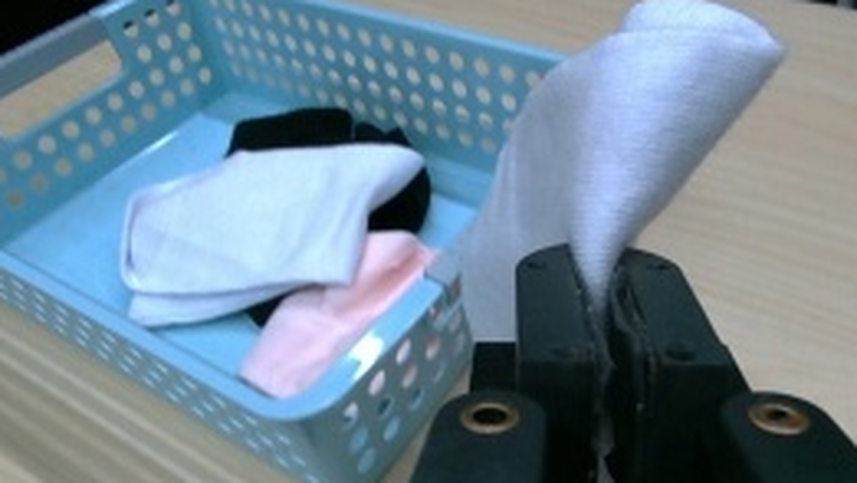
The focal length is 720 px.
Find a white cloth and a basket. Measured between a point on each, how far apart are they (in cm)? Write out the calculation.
White cloth: pixel (244, 231), depth ≈ 33.3 cm
Basket: pixel (234, 50), depth ≈ 44.7 cm
Gap across the image ≈ 12.9 cm
Depth gap = 44.7 - 33.3 = 11.4 cm
Total distance = √(gap across the image² + depth gap²) = √(12.9² + 11.4²) = 17.2 cm
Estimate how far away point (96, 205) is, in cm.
40.2
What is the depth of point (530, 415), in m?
0.070
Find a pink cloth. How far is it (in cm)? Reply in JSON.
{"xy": [323, 317], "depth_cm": 31.1}
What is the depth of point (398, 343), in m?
0.221
